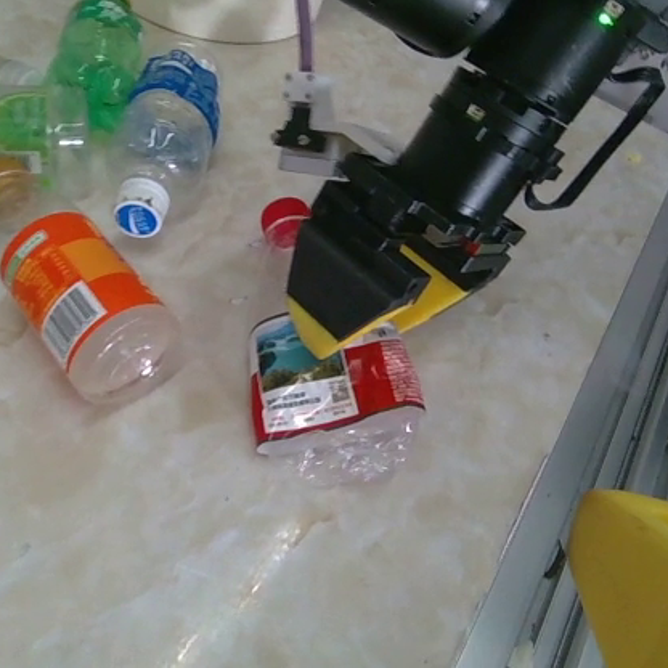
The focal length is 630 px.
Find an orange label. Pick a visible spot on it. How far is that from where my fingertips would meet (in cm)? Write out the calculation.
Where the fingertips would meet: at (256, 518), depth ≈ 9.4 cm
Orange label: at (66, 278), depth ≈ 29.9 cm
Forward = object depth - fingertip depth = 29.9 - 9.4 = 20.5 cm
Right of the fingertips ≈ -8.8 cm
Down from the fingertips ≈ -3.9 cm
Distance = sqrt(forward^2 + right^2 + down^2) = sqrt(20.5^2 + (-8.8)^2 + (-3.9)^2) = 22.6 cm
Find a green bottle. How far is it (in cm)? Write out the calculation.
Position in the image: (98, 45)
Edge pixels: (60, 40), (139, 69)
Apparent size = sqrt((139 - 60)^2 + (69 - 40)^2) = 84 px
True size ≈ 5.8 cm
Depth = focal length * true size / apparent size = 630 * 5.8 / 84 = 43.5 cm
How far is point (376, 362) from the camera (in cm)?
32.2
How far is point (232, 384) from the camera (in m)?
0.35
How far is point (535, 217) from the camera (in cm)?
49.4
